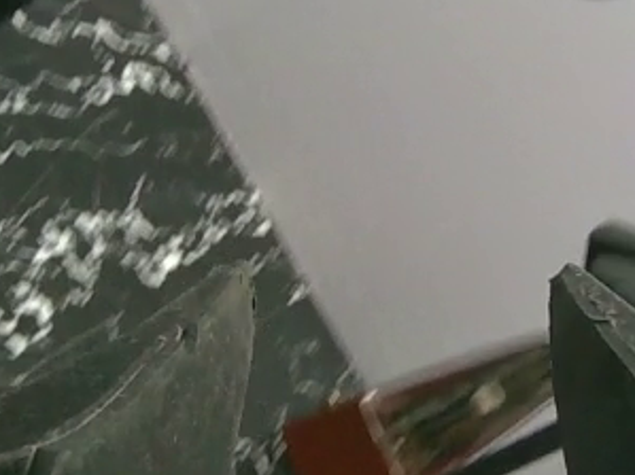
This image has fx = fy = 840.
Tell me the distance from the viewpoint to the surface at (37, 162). 52.5 cm
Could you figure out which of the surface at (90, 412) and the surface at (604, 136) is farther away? the surface at (604, 136)
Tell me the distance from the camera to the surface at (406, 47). 70.3 cm
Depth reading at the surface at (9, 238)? 47.3 cm
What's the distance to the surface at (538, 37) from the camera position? 66.4 cm
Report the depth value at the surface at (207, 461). 12.3 cm
